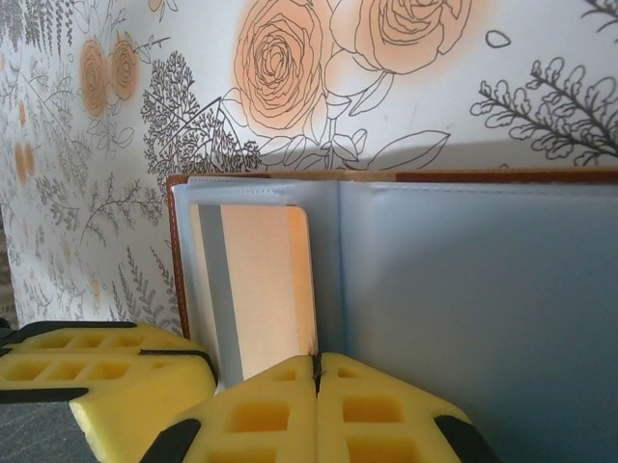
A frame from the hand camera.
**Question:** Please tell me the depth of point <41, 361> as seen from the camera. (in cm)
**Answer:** roughly 11.5 centimeters

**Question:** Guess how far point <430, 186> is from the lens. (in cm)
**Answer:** roughly 7.0 centimeters

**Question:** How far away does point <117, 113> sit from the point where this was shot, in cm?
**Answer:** roughly 18.5 centimeters

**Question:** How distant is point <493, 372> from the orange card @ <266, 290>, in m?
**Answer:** roughly 0.058 meters

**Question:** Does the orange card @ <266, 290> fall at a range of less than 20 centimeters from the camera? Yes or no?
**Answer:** yes

